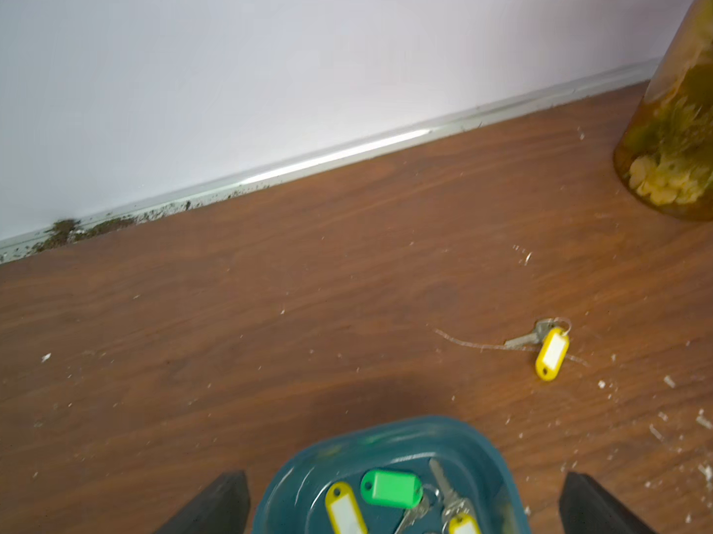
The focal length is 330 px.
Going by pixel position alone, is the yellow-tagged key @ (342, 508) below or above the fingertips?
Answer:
Below.
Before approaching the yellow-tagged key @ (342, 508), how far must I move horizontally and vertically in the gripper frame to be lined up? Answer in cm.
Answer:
Left by 3.9 centimeters, down by 15.5 centimeters.
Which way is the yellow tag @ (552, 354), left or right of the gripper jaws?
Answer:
Right.
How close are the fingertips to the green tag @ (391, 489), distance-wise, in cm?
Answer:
18.3 centimeters.
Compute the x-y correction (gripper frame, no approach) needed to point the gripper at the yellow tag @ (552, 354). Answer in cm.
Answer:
Right by 13.7 centimeters, down by 9.4 centimeters.
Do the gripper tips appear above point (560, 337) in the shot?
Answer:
No.
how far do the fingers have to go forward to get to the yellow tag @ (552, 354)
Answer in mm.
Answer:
172 millimeters.
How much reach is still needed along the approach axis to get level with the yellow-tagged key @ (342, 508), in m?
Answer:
0.084 meters.
